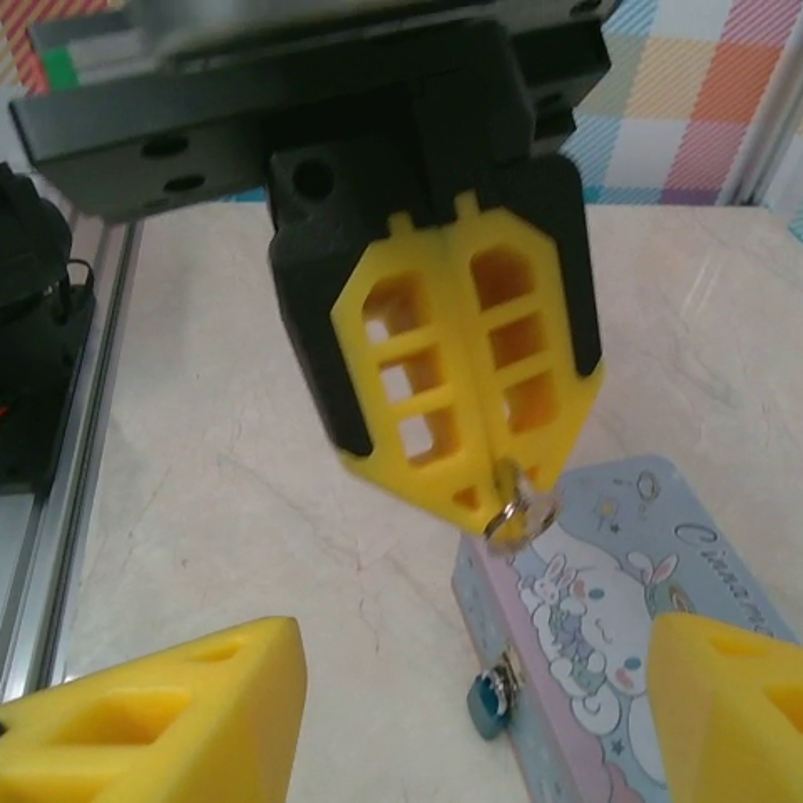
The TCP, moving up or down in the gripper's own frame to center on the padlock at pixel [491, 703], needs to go 7.7in down.
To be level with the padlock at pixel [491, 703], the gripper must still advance 5.9in.
